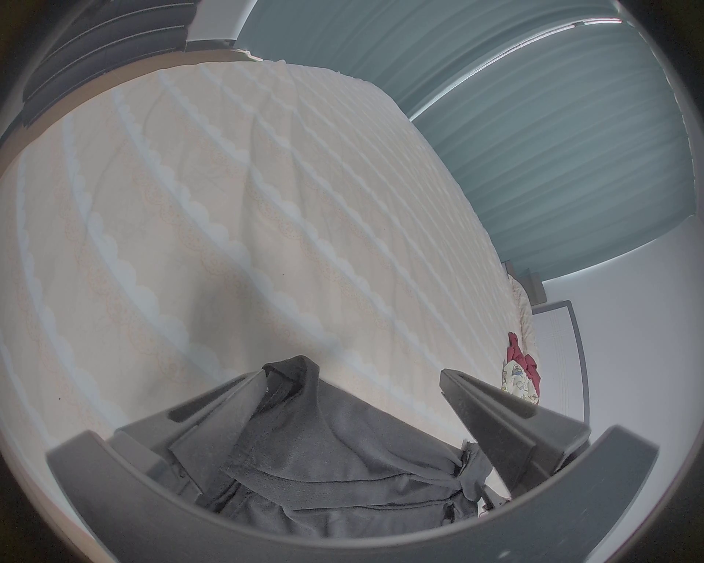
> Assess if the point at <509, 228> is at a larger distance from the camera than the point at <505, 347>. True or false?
true
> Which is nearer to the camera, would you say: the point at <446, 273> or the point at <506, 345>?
the point at <446, 273>
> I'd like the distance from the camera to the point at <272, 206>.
0.176m
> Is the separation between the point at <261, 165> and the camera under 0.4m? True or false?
true
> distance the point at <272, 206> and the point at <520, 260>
2.009m
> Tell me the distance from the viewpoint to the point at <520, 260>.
1.364m
